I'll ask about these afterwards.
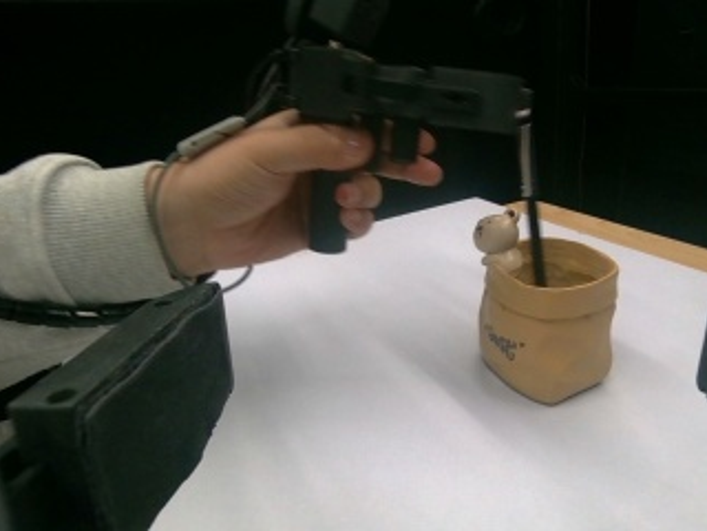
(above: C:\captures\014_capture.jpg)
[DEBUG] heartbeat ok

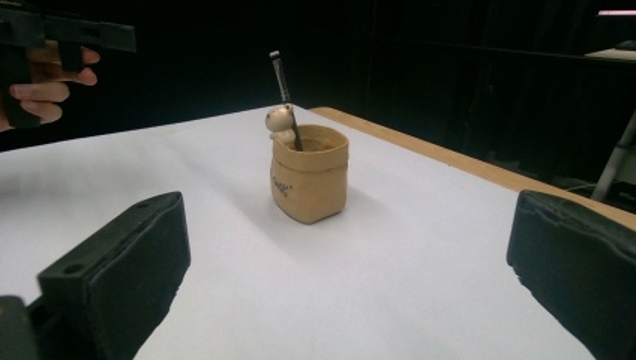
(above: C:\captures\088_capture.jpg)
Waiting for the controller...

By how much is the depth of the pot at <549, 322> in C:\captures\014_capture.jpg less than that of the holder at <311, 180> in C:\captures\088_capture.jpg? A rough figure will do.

39 mm

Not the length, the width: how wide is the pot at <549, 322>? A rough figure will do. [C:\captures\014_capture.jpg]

about 77 mm

